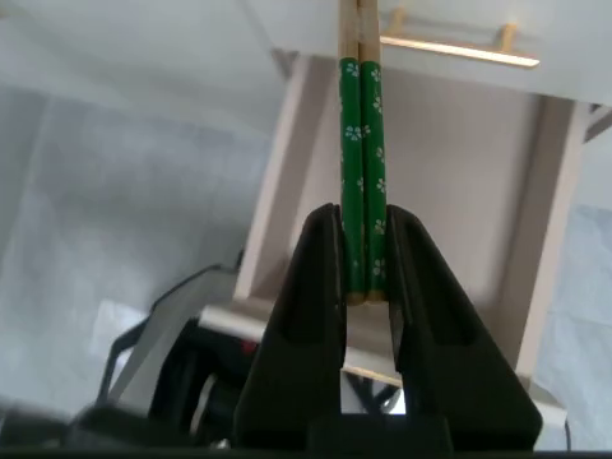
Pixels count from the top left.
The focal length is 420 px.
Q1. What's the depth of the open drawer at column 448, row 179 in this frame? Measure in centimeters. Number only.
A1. 62.7

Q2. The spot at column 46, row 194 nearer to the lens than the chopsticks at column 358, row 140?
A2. no

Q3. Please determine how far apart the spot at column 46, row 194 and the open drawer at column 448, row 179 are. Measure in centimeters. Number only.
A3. 113.9

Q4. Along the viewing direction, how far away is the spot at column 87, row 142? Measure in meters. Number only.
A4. 1.207

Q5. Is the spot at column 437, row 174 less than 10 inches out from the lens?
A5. no

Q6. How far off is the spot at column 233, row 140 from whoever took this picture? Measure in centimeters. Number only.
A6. 111.3

